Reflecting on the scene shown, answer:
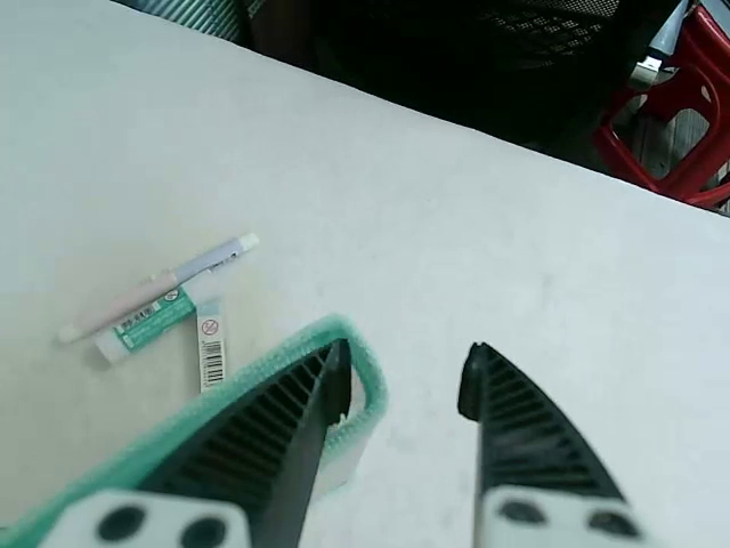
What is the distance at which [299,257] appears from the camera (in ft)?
1.222

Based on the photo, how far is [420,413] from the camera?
0.332m

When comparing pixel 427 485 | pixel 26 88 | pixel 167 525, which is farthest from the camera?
pixel 26 88

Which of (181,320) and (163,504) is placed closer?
(163,504)

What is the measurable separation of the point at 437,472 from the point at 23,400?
259mm

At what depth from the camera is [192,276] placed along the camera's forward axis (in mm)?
352

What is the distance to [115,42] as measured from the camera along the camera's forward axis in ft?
1.466

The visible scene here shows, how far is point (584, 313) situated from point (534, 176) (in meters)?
0.120

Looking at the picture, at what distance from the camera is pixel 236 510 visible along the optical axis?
0.248 feet

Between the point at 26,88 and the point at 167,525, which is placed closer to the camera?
the point at 167,525

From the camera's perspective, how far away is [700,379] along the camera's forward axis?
358 millimetres

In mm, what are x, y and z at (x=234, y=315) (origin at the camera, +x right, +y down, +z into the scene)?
(-97, 28, 349)

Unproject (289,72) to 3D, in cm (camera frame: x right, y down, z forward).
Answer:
(-7.6, -17.4, 44.4)

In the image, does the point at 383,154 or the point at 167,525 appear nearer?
the point at 167,525

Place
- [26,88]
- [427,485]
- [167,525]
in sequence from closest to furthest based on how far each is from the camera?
[167,525] < [427,485] < [26,88]

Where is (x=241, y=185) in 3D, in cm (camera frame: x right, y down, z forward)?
(-10.5, -6.8, 39.5)

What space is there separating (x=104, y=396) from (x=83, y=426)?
0.065 ft

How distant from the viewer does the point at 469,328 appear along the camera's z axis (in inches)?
14.17

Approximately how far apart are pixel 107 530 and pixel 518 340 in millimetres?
318

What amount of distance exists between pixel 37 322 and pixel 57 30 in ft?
0.904

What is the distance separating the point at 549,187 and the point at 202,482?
38.5 cm

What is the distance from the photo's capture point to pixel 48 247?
362mm

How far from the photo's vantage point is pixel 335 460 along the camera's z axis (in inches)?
12.47
